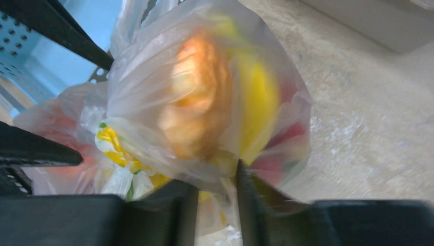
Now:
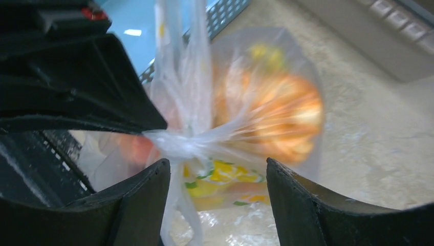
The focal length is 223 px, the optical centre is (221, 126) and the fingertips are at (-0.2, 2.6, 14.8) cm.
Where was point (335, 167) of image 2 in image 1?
[327, 172]
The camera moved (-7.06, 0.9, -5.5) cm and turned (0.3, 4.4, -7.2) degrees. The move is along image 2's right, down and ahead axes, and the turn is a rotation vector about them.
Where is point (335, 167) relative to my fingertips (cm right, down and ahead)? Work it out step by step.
Same point in image 1: (327, 172)
Lens distortion: small
Without the rotation = (327, 172) rotated by (-0.3, -4.4, 7.2) degrees = (300, 183)
Parallax in x = 300 - 335 = -35 px
Pixels from centre = 300 - 221 = 79 px
Depth = (focal length * move right - pixels from centre * move ahead) / parallax = (223 * (-7.06) - 79 * (-5.5)) / (-35) = (-1574.38 - (-434.5)) / (-35) = -1139.88 / (-35) = 32.6 cm
Right of the camera ≈ 17.0 cm
Down from the camera ≈ 6.1 cm
Offset = (right, down, depth) - fingertips = (17.0, 6.1, 32.6) - (-0.2, 2.6, 14.8) = (17.2, 3.5, 17.8) cm
Between the fingers? no
